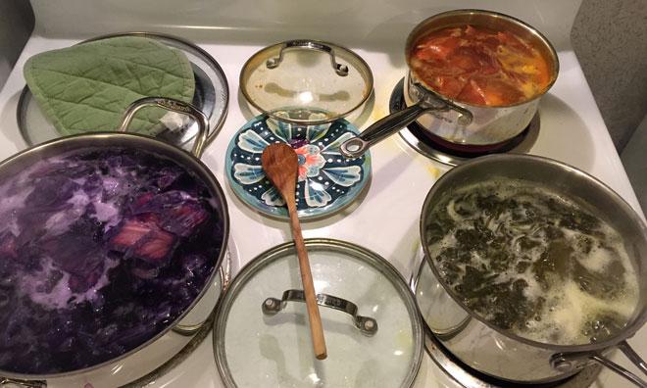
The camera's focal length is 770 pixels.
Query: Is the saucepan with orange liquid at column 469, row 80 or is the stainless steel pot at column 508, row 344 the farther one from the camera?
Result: the saucepan with orange liquid
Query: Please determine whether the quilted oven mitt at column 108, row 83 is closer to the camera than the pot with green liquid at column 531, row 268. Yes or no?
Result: no
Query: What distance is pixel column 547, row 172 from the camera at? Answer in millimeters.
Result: 868 millimeters
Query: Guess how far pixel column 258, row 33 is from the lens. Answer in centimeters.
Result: 111.1 centimeters
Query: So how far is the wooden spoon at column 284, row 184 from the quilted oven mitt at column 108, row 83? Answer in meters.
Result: 0.279 meters
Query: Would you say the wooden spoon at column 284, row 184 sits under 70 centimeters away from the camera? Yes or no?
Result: no
